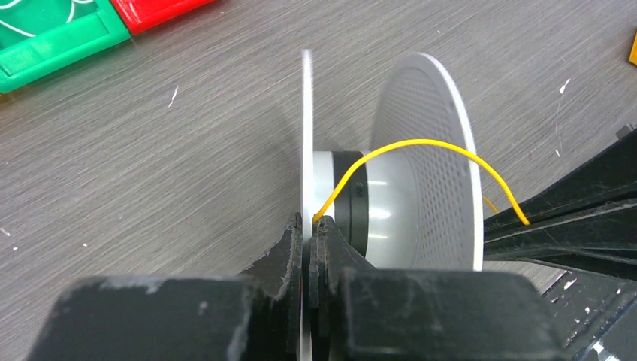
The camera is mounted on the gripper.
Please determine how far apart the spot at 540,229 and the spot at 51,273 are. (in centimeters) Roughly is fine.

36

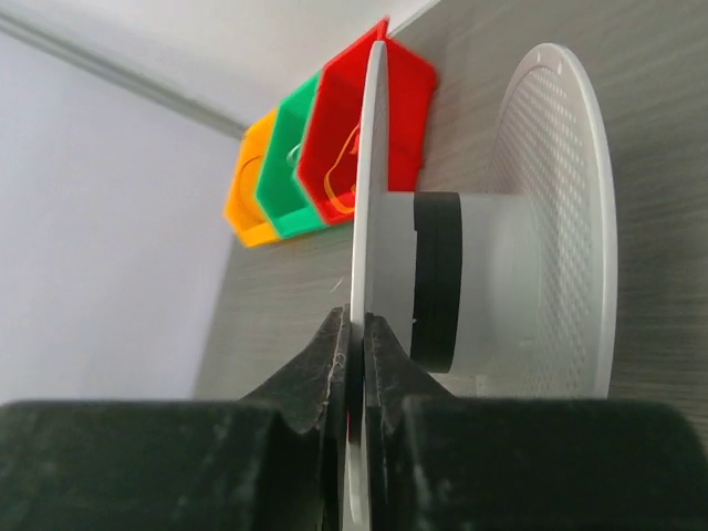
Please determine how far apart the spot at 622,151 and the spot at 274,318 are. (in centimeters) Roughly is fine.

49

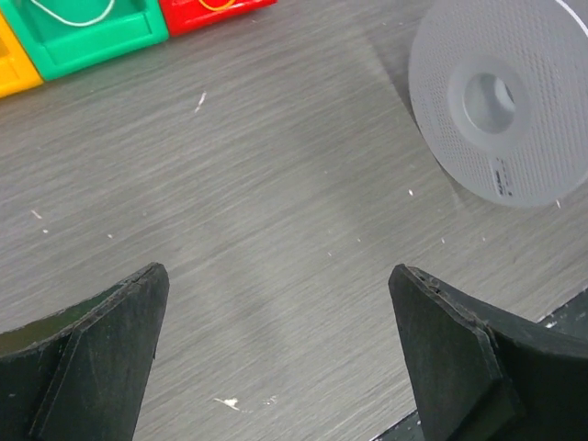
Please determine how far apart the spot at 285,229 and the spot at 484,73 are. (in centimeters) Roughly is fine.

22

